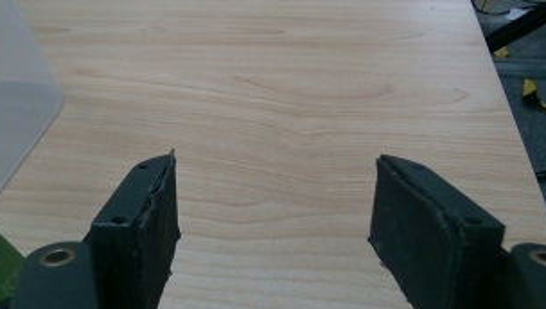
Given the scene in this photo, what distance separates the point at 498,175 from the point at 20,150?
253 millimetres

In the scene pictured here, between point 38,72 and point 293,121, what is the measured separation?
153 millimetres

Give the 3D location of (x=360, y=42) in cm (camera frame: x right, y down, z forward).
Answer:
(6.0, -7.8, 27.9)

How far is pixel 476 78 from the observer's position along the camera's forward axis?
0.814ft

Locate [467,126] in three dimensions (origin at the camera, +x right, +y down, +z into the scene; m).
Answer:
(0.105, -0.015, 0.221)

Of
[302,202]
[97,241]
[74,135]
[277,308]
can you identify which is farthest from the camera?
[74,135]

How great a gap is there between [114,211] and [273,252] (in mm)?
111

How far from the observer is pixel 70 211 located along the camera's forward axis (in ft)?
0.623

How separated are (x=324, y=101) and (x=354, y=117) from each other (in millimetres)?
22

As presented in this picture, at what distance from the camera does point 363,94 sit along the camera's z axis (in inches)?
9.52

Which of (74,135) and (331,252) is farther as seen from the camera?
(74,135)

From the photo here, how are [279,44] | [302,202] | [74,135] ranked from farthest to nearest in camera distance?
1. [279,44]
2. [74,135]
3. [302,202]

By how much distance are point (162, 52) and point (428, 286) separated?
250 mm

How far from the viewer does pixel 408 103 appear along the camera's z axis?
0.235 metres

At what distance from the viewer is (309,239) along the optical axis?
0.177 meters

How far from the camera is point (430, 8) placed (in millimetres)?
305

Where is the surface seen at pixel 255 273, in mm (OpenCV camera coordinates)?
(-8, 51, 167)

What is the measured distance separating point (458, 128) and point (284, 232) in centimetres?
11.5

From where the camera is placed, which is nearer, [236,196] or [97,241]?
[97,241]

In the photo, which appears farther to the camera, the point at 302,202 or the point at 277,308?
the point at 302,202

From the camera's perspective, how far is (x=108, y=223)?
0.221ft

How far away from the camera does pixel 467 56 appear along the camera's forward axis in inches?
10.35

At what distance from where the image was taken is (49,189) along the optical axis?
0.199 m
